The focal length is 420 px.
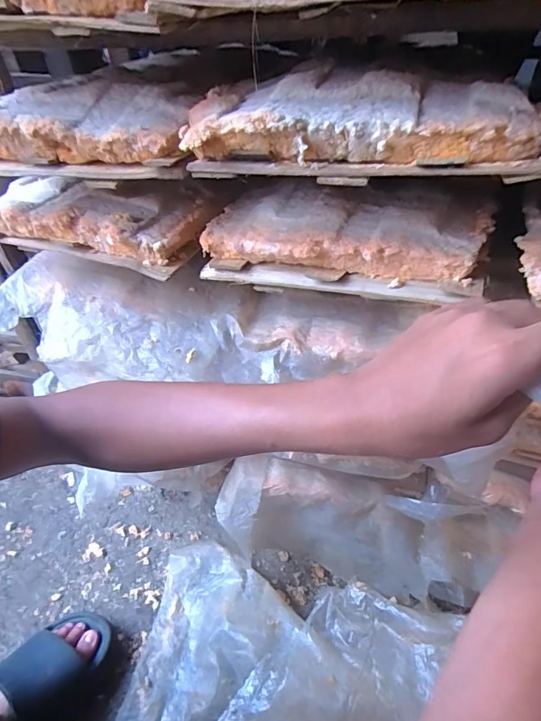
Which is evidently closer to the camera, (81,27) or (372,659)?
(81,27)

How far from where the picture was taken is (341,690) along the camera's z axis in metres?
0.452

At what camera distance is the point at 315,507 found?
549 mm

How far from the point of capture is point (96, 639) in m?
0.543

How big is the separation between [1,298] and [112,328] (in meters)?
0.141

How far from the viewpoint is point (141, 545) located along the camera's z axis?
67.8cm

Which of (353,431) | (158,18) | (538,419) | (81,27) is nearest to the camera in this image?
(353,431)

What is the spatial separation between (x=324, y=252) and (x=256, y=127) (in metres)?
0.101

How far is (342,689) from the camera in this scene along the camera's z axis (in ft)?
1.484

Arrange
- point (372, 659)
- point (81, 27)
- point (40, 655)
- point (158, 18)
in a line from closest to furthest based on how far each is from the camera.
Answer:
point (158, 18) < point (81, 27) < point (372, 659) < point (40, 655)

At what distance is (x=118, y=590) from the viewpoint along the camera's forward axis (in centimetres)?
63.2

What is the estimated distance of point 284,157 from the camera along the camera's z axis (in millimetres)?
290

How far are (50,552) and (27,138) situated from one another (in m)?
0.642

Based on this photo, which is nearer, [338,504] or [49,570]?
[338,504]

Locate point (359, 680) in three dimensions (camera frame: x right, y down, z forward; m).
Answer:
(0.101, 0.368, 0.455)

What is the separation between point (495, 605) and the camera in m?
0.242

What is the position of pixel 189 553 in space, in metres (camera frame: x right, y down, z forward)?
(-0.129, 0.306, 0.634)

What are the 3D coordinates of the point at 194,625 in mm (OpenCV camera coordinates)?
(-110, 383, 571)

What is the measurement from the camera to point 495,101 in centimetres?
27.8

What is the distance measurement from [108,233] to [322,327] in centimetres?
21.0

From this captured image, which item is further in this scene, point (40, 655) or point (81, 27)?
point (40, 655)

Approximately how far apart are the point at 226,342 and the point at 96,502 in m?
0.505

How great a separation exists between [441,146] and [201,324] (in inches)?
9.95
